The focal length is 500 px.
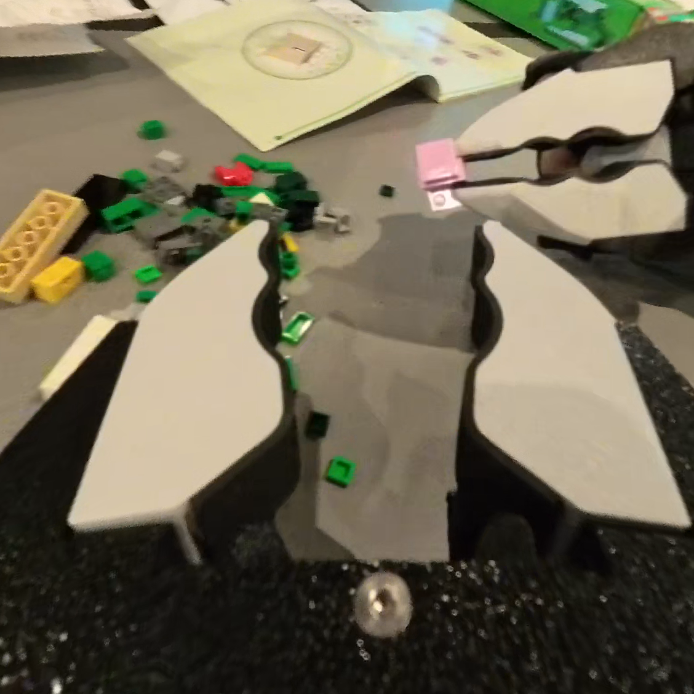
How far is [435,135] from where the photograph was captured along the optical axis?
0.35 m

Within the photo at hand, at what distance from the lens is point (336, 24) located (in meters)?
0.38

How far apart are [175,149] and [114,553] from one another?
0.880ft

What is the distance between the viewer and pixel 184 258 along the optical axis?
22.5 centimetres

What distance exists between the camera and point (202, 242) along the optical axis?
0.22m

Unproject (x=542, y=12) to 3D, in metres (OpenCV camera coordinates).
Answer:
(0.240, -0.415, 0.530)

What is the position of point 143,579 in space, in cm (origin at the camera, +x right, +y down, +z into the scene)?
(-2.2, 2.4, 6.2)

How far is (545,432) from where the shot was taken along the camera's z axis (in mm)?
74

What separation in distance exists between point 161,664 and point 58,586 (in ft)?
0.06

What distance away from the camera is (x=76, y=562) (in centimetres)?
6.4

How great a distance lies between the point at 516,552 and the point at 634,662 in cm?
1.4

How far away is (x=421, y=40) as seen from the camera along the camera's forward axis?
1.505 ft

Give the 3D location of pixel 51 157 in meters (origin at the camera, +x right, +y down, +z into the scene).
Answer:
(-0.155, -0.103, 0.256)

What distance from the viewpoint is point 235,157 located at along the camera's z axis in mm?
281

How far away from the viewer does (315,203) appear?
0.26 metres
